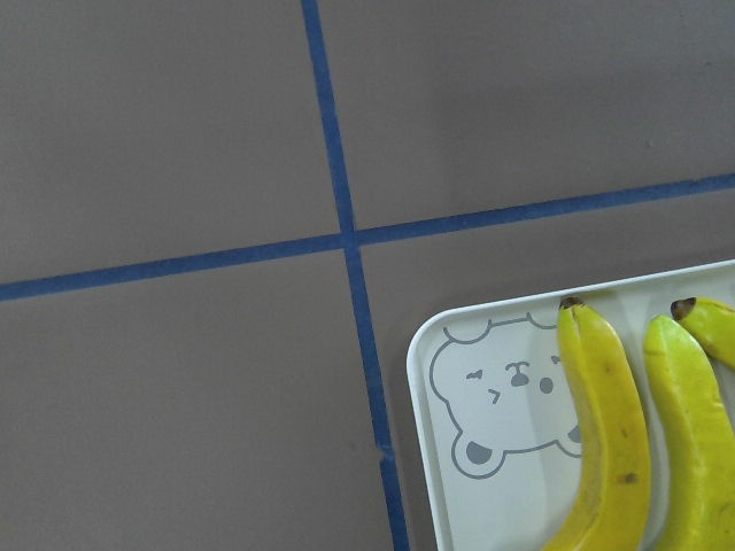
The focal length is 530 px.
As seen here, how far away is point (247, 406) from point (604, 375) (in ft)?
0.700

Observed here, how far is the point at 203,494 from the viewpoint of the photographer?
1.058ft

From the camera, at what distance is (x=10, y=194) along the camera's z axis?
12.32 inches

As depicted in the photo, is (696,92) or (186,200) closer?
(186,200)

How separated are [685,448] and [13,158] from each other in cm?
44.1

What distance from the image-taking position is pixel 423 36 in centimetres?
33.8

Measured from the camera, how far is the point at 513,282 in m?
0.343

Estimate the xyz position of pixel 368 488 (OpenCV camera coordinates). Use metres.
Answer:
(0.000, 0.131, 0.332)

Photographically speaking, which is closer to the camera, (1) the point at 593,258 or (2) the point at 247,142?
(2) the point at 247,142

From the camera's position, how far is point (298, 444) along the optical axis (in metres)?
0.328

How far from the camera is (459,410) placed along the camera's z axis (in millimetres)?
336

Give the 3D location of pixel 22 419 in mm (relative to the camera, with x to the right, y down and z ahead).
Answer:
(-203, 83, 312)

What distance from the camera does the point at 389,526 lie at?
1.093 ft

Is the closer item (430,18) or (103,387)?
(103,387)

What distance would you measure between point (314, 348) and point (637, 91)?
270 millimetres

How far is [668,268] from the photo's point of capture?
13.97 inches

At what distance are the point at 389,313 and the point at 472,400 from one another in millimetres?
76

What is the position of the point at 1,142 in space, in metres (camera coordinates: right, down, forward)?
(-0.216, -0.080, 0.313)

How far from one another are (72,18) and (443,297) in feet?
0.921

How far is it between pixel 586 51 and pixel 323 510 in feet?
1.110

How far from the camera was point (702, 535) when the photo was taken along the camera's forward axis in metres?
0.319
